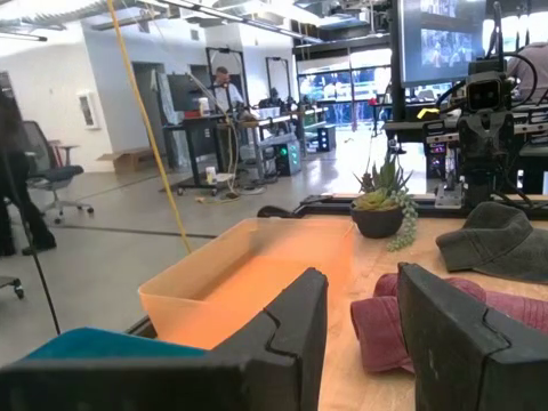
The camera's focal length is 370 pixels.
- Is the blue bin at (85,343) still farther away than 0.07m along the line the tool tip is pointing?
= yes
- Compute the x-y correction (tool frame, no approach) needed to point the gripper at the blue bin at (85,343). I need it in metres. Leave out the unit. Count right and up as positive.
= -0.228, -0.172
